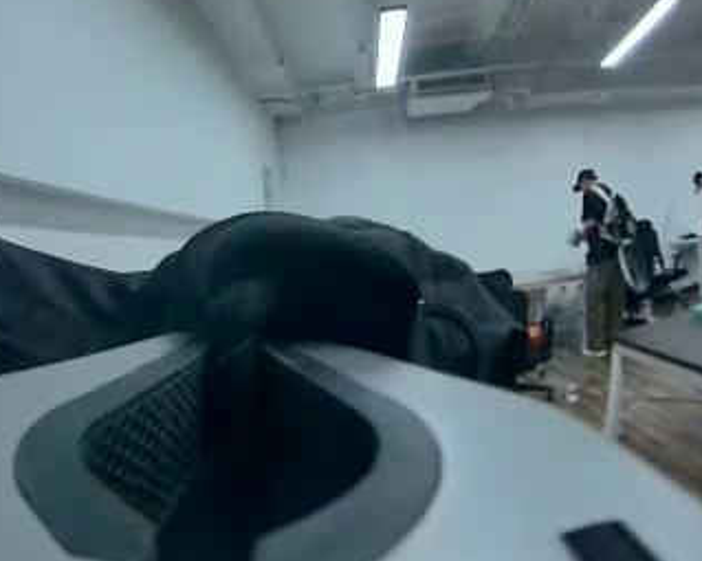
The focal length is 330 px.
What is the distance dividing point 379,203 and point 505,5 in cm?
257.1

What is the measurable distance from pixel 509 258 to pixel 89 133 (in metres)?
4.362

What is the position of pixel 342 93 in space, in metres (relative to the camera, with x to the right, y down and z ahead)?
(0.003, -2.109, 3.472)

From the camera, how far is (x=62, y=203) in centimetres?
97.8

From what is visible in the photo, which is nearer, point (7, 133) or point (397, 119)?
point (7, 133)

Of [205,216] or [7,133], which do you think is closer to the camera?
[7,133]

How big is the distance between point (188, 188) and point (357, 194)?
262.4 cm

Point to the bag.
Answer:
[298,267]

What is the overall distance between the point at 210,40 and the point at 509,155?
12.190 feet

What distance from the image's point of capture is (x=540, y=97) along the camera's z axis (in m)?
3.508

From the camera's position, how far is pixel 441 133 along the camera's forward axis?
4.032 m

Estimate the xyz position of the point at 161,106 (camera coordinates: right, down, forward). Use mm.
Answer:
(-1022, -943, 1449)

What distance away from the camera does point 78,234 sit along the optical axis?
1082mm

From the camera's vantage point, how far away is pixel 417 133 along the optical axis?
159.16 inches

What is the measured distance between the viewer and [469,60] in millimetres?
3514

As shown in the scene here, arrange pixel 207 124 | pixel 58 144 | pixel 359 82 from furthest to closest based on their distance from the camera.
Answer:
1. pixel 359 82
2. pixel 207 124
3. pixel 58 144

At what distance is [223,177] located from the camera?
7.664 feet

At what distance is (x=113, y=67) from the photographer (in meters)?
1.019
